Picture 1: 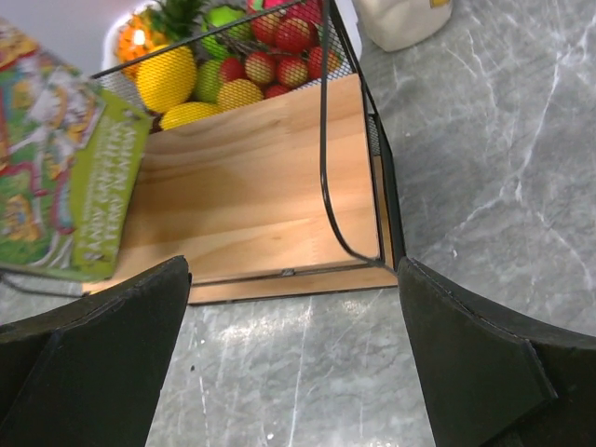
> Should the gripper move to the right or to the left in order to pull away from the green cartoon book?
Right.
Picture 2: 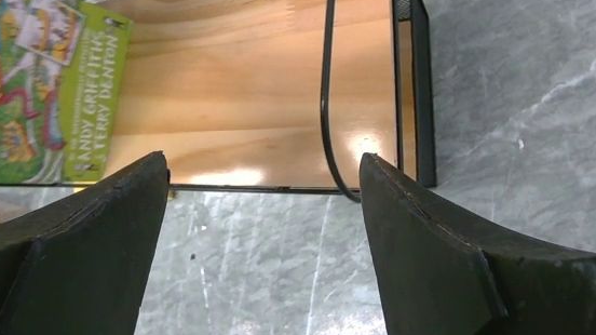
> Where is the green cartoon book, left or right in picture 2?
Left.
